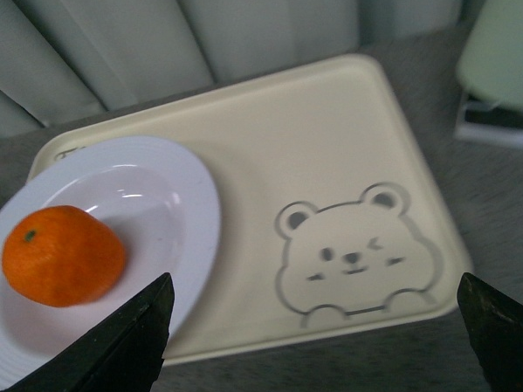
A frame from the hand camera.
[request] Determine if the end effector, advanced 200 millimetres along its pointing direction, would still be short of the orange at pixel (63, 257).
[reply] nope
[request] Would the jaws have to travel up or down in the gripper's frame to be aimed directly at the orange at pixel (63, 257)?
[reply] It's down in the gripper's frame.
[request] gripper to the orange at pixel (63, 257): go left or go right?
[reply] The answer is left.
